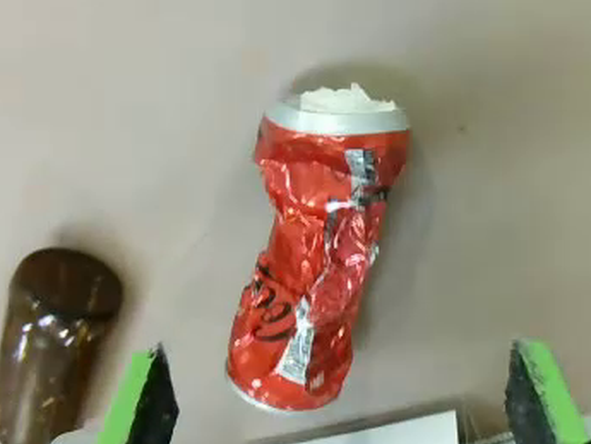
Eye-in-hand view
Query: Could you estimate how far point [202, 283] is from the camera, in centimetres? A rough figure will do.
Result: about 29 centimetres
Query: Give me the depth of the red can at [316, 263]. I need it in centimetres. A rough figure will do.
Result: about 23 centimetres
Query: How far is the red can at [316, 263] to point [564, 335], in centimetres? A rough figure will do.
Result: about 12 centimetres
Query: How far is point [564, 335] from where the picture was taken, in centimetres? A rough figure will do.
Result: about 26 centimetres
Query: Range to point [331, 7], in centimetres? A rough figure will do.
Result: about 23 centimetres
